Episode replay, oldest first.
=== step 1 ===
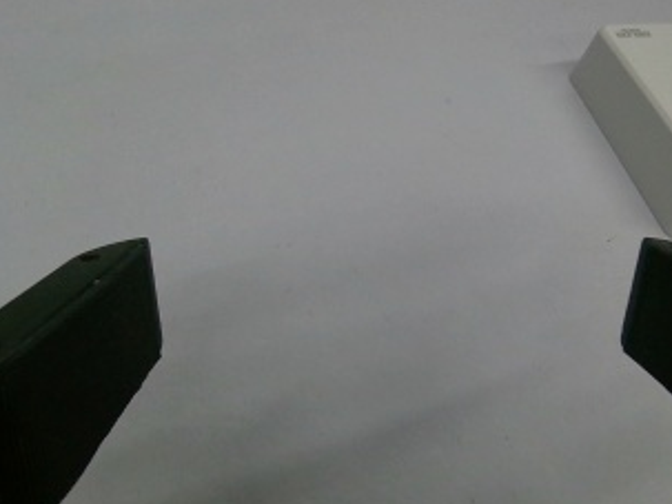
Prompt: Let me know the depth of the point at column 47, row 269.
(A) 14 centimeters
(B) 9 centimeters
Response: A

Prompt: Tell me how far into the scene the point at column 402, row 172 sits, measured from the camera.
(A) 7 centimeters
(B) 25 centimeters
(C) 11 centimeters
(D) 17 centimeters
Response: D

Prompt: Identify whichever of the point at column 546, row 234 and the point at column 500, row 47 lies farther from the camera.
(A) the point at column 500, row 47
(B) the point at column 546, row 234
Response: A

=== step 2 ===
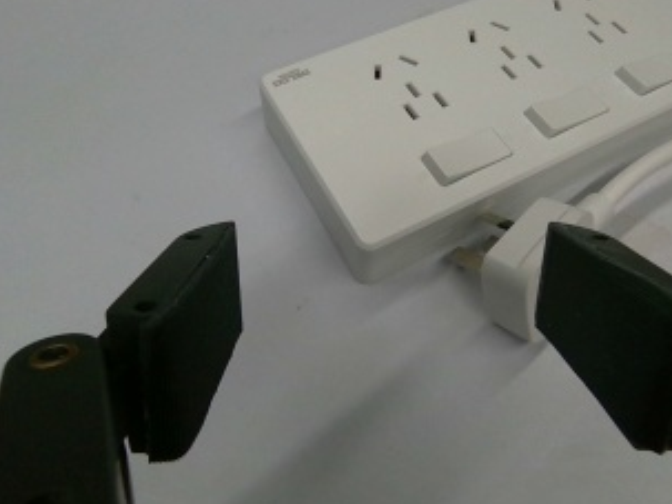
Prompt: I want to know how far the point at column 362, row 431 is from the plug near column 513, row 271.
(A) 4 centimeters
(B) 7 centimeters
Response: B

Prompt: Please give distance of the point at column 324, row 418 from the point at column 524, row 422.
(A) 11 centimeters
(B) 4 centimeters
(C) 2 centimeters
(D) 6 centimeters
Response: D

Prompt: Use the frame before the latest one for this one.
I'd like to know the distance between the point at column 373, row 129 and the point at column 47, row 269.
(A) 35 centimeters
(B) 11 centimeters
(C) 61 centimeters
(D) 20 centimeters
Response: B

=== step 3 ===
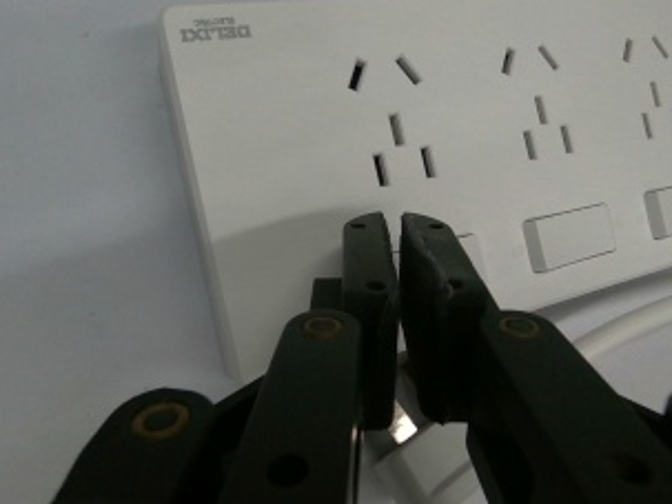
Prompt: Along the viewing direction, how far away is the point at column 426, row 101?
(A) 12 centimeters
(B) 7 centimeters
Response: A

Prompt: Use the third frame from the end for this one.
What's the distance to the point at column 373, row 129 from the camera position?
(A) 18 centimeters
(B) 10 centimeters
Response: A

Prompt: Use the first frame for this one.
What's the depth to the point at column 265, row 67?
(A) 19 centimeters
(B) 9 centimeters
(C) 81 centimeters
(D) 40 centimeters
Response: A

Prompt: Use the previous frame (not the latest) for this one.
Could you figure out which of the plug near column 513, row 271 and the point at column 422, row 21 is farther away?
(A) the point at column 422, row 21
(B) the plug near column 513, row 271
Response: A

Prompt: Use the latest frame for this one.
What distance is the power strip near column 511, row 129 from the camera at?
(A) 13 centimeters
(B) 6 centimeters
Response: A

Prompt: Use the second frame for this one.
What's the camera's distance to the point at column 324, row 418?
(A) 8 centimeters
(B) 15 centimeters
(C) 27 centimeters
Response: B

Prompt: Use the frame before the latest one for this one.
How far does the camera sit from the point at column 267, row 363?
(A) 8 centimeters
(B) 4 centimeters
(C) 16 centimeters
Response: C

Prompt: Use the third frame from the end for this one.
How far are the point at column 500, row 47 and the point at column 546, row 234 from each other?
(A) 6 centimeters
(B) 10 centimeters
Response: B

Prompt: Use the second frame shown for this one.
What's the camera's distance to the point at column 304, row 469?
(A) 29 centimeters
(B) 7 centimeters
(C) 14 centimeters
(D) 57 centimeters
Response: C

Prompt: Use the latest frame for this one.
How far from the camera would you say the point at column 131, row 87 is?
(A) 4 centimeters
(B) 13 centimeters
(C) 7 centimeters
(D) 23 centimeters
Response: B

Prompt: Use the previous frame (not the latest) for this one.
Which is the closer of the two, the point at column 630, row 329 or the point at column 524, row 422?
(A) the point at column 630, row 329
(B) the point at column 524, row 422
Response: A

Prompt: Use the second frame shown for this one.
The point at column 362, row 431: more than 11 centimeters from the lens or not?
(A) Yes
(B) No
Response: A

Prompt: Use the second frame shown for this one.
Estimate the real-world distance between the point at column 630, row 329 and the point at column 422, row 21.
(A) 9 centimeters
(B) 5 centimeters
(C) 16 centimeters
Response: C

